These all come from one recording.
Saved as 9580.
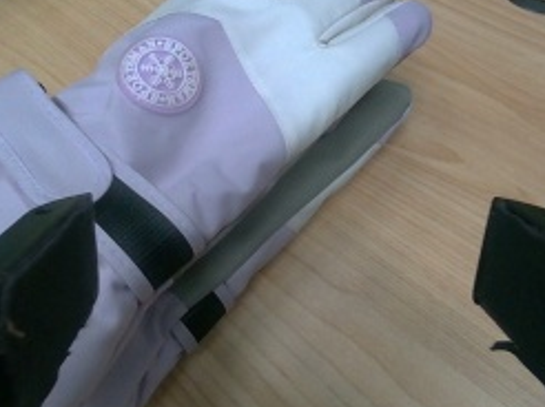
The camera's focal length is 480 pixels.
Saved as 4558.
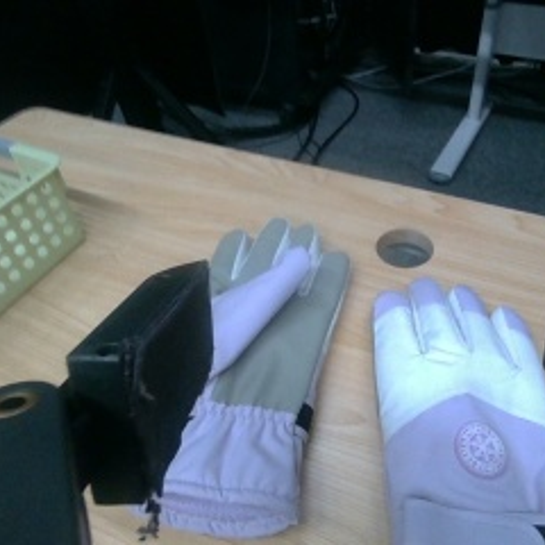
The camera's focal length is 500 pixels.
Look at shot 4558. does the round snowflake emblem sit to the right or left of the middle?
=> Right
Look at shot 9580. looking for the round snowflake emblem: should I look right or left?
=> Left
